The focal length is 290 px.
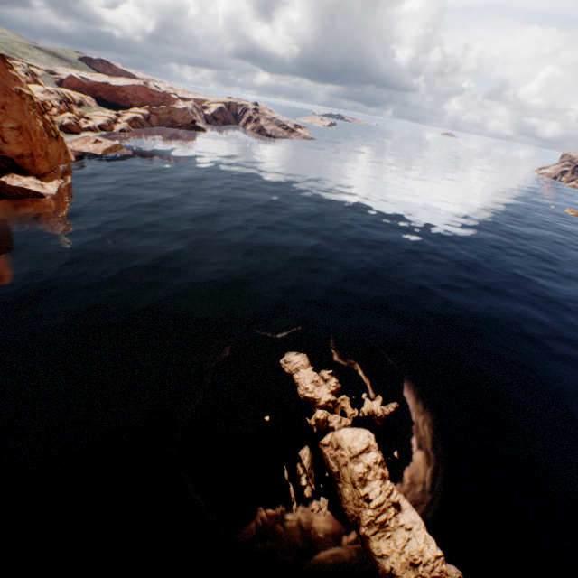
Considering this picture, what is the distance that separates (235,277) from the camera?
3412 centimetres

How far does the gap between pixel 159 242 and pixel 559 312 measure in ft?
176

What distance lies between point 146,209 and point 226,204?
13370 mm

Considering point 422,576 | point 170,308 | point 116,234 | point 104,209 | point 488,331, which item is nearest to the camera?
point 422,576

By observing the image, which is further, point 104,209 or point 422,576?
point 104,209

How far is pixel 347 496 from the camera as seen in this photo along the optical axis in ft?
54.0

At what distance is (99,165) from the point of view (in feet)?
201

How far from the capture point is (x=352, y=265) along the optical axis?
40531mm

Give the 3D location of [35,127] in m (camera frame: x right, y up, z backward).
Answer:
(-42.81, 27.25, -48.84)

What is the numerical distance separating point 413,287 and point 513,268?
22.8 m

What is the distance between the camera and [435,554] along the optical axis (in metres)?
14.3

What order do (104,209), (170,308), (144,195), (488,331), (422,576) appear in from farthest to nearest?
(144,195)
(104,209)
(488,331)
(170,308)
(422,576)

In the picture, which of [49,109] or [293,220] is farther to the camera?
[49,109]

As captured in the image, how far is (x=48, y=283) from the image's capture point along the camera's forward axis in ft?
94.6

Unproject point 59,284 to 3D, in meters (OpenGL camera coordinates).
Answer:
(-23.03, 0.50, -28.95)

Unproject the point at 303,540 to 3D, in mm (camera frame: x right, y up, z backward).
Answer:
(784, -13231, -15203)

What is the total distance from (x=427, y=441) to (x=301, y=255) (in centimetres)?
2699

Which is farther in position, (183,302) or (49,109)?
(49,109)

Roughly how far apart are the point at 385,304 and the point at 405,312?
2.43 metres

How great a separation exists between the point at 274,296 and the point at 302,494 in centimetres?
1906

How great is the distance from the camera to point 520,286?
42531 mm

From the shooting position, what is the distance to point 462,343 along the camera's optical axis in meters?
30.1

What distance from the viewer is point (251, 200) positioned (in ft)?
185
